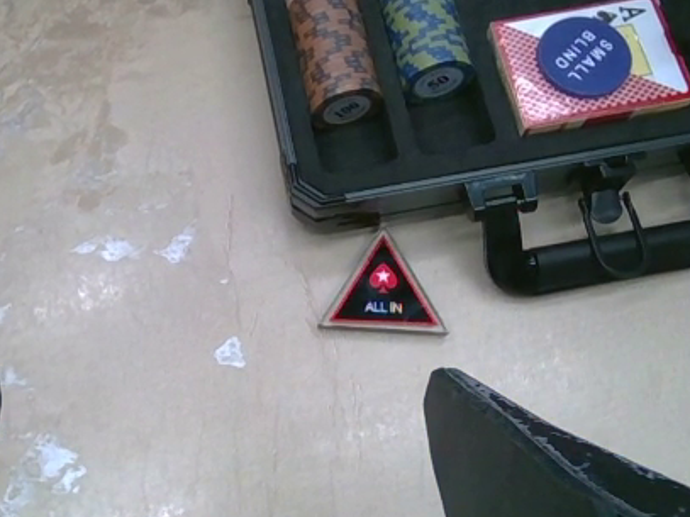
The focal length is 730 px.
I want to know how far the point at (282, 234) is from the camera.
Options: 76.4 cm | 137.4 cm | 23.6 cm | 42.5 cm
42.5 cm
I'm trying to figure out if the point at (270, 366) or the point at (631, 473) is closer to the camera. Which?
Options: the point at (631, 473) | the point at (270, 366)
the point at (631, 473)
The point at (575, 73) to the point at (631, 473), how far?
Options: 33.3 cm | 70.1 cm
33.3 cm
Measure the point at (273, 17) to the point at (270, 366), straight line.
Options: 168.0 cm | 40.0 cm | 82.0 cm | 19.5 cm
19.5 cm
